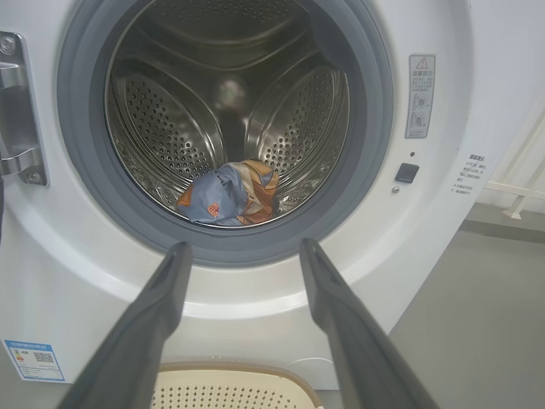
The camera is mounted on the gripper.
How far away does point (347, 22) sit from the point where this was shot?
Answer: 249 millimeters
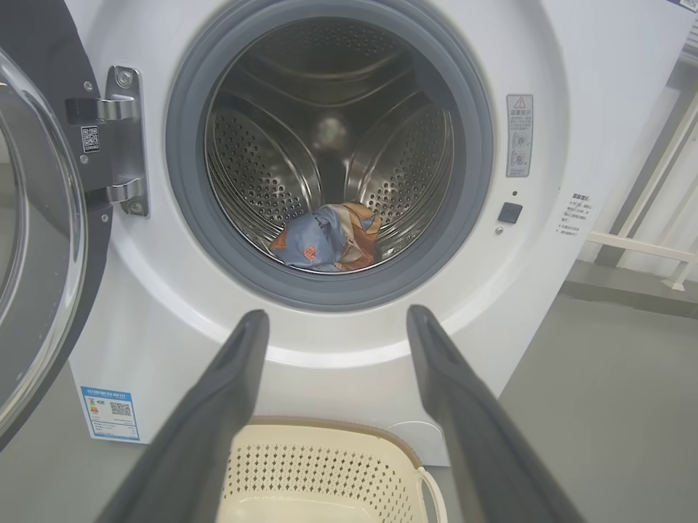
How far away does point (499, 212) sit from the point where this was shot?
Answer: 401 millimeters
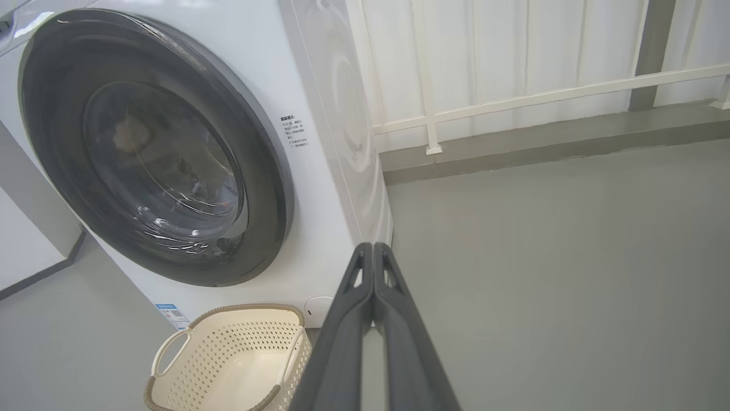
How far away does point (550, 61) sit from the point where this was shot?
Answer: 1098 millimeters
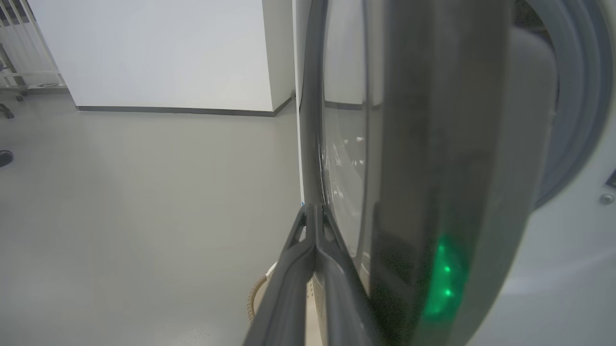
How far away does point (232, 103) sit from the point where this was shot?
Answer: 1738 millimeters
